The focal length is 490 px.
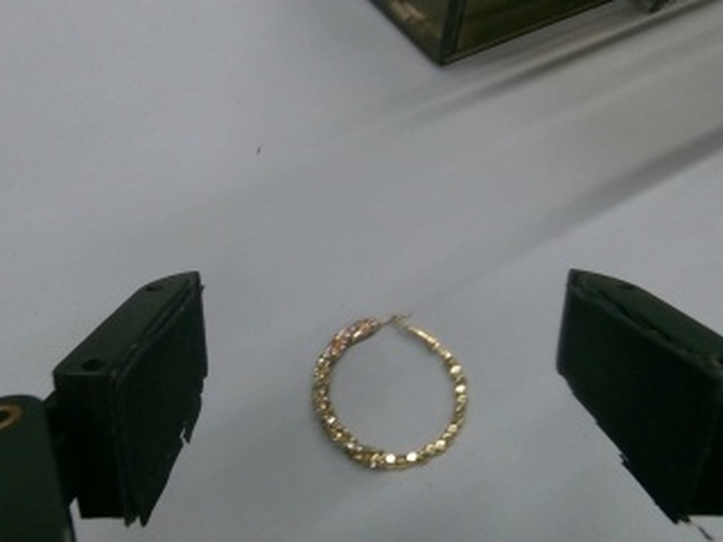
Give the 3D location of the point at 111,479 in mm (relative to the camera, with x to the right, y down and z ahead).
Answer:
(-34, 28, 64)

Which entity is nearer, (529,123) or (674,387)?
(674,387)

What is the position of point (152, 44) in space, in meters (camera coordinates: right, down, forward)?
(-0.098, -0.106, 0.223)

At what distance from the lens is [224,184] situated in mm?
183

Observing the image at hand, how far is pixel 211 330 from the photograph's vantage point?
15.3 cm

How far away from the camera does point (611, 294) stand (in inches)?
3.48

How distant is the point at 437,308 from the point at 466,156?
6.8 cm

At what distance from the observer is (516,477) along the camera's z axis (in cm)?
13.6

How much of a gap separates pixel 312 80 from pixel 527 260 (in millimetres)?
119

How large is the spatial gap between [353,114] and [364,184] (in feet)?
0.123

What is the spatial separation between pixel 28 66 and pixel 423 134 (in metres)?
0.181

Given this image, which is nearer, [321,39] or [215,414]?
[215,414]

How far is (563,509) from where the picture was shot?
0.133 meters

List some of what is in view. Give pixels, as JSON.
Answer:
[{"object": "gold hoop earring", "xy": [392, 396]}, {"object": "box", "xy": [468, 23]}]

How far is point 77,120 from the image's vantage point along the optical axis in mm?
197

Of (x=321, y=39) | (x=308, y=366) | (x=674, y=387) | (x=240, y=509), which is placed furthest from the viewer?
(x=321, y=39)

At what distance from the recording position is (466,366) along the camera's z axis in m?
0.152

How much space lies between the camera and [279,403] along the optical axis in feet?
0.469
